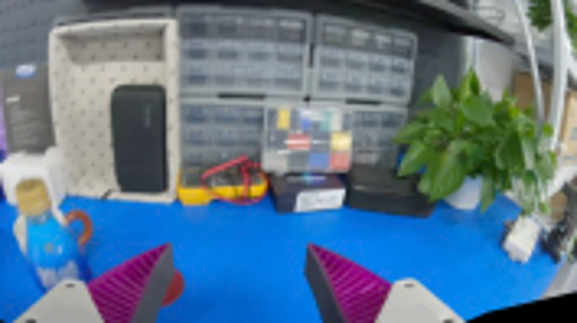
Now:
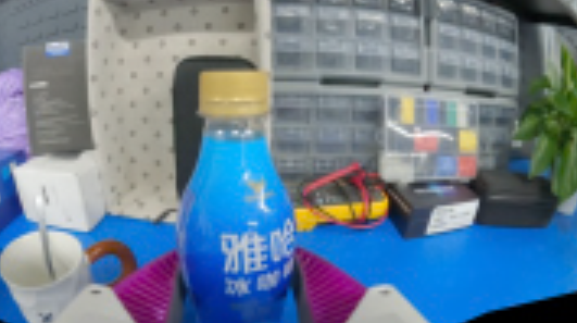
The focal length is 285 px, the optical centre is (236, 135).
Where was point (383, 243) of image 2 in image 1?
[260, 215]
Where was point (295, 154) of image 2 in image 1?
[199, 148]
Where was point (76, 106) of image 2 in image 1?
[41, 114]
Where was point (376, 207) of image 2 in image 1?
[255, 189]
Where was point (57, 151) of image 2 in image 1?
[28, 149]
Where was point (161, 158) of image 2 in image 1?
[104, 151]
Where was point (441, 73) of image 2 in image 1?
[322, 88]
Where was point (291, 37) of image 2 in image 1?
[196, 63]
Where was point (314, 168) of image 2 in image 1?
[214, 158]
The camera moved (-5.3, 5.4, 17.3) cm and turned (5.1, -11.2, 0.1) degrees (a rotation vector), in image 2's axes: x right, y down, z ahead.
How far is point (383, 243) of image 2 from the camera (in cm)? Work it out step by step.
In image 1: (260, 215)
Lens distortion: too large to triangulate
Depth ~ 32.7 cm
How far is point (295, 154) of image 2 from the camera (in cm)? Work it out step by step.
In image 1: (199, 148)
Lens distortion: small
Without the rotation = (199, 148) rotated by (-5.1, 11.2, -0.1) degrees = (255, 174)
Shift in x = 255 - 295 = -40 px
Pixels from centre = 255 - 236 = 19 px
Depth = (focal length * move right - pixels from centre * move ahead) / shift = (285 * (-5.3) - 19 * 17.3) / (-40) = (-1510.5 - 328.7) / (-40) = -1839.2 / (-40) = 46.0 cm
